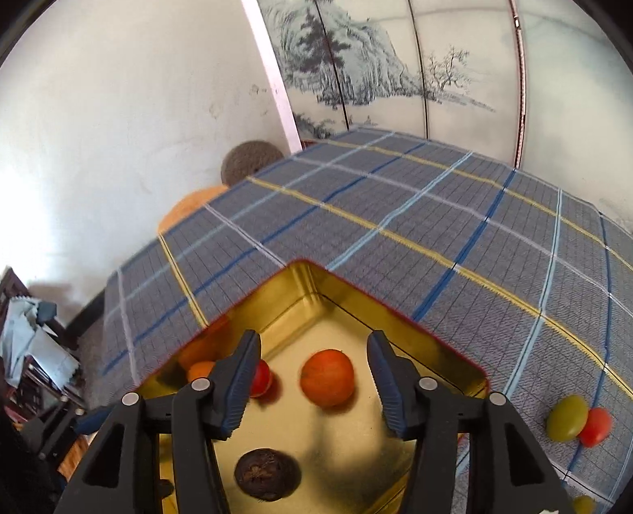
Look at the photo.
Q1. By how much does the camera's distance to the point at column 252, row 73 exceed its distance to the point at column 351, row 461?
(a) 425 millimetres
(b) 708 millimetres
(c) 1181 millimetres
A1. c

Q2. By how much does the camera's distance to the point at column 258, row 396 exceed its distance to the point at column 176, row 398?
(a) 183 millimetres
(b) 490 millimetres
(c) 299 millimetres
(d) 112 millimetres
A2. d

Q3. By how much does the camera's distance to the point at column 251, row 273 exceed its distance to the mandarin near column 327, row 377?
(a) 138 millimetres
(b) 290 millimetres
A3. a

Q4. By how much does the camera's distance to the point at column 140, row 242 exceed its distance to the point at column 473, row 344?
(a) 1184 millimetres
(b) 2508 millimetres
(c) 5312 millimetres
(d) 559 millimetres
A4. a

Q5. How far would I have to move to get from the mandarin near column 327, row 377 to the point at column 140, row 242 in a straight line?
(a) 1686 millimetres
(b) 806 millimetres
A5. a

Q6. Checking: how far is the tin near column 396, row 316 from my camera right now?
(a) 150 millimetres
(b) 269 millimetres
(c) 83 millimetres
(d) 483 millimetres
A6. a

Q7. Can you measure the tin near column 396, row 316 to the point at column 251, row 273?
(a) 714 millimetres
(b) 181 millimetres
(c) 1417 millimetres
(d) 359 millimetres
A7. b

Q8. How far does the point at column 473, row 344 sit from the point at column 176, row 398?
(a) 519 millimetres
(b) 323 millimetres
(c) 125 millimetres
(d) 201 millimetres
A8. d

